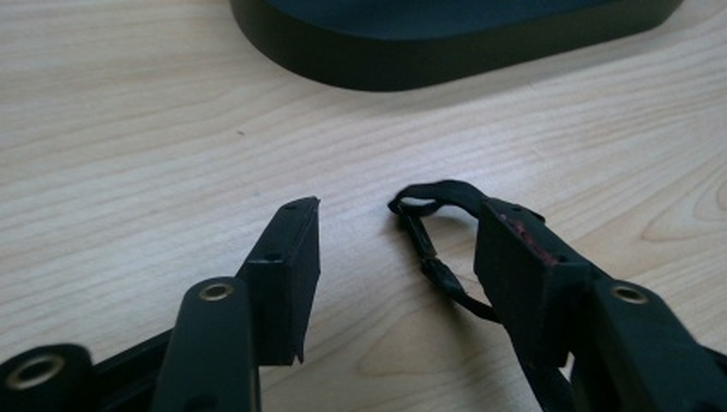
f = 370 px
The spot at (232, 102) vs the spot at (594, 337): how much deeper into the scene is the first?
10 centimeters
For this image, determine the depth of the spot at (468, 19).
21 centimeters
how much farther is the spot at (19, 54) compared to the spot at (21, 222)
4 centimeters
Give me the range from the camera to the spot at (707, 115).
19 centimeters
How far off is the spot at (323, 309) from whoever took this picture?
13 centimeters
Straight-line distance, the spot at (21, 222) to the spot at (232, 102)?
9 centimeters
Between the spot at (707, 115) and the spot at (594, 337), what's the distance?
20 centimeters
